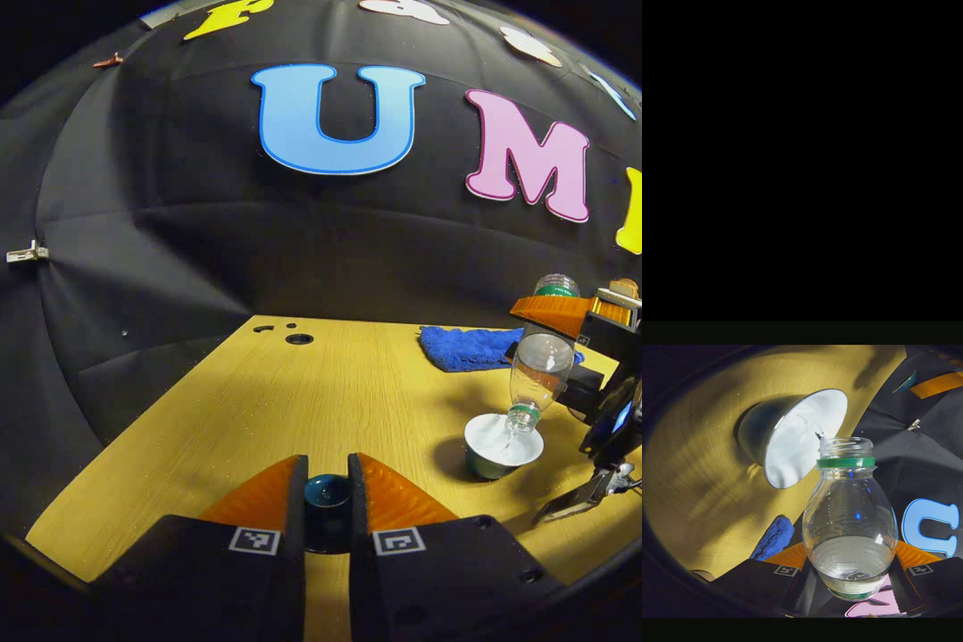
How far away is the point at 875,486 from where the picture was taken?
0.081 metres

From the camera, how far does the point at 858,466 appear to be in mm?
78

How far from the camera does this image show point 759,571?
2.97 inches

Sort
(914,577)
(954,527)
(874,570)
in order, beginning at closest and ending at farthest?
(914,577), (874,570), (954,527)

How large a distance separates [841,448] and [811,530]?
0.199 ft

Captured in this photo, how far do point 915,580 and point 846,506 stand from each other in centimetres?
6.6

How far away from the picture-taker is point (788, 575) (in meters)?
0.072

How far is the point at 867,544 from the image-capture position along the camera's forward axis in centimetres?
7.3

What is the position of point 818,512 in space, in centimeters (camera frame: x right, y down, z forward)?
(1.0, 2.2, 8.8)

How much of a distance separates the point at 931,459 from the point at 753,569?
0.775m

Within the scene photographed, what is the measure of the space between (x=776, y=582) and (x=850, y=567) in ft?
0.161

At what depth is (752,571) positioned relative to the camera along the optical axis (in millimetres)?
75

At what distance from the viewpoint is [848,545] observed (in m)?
0.076

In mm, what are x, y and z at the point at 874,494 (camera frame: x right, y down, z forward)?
(42, 8, 79)

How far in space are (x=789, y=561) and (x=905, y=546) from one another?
0.317 feet

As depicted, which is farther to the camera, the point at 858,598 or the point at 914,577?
the point at 858,598

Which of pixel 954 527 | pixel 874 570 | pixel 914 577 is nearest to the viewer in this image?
pixel 914 577

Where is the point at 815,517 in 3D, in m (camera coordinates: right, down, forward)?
(0.008, 0.025, 0.089)

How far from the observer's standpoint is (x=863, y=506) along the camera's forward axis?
77mm

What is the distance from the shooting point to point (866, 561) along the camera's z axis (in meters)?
0.074

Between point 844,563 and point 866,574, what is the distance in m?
0.020

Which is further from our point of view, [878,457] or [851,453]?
[878,457]

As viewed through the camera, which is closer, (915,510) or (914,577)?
(914,577)
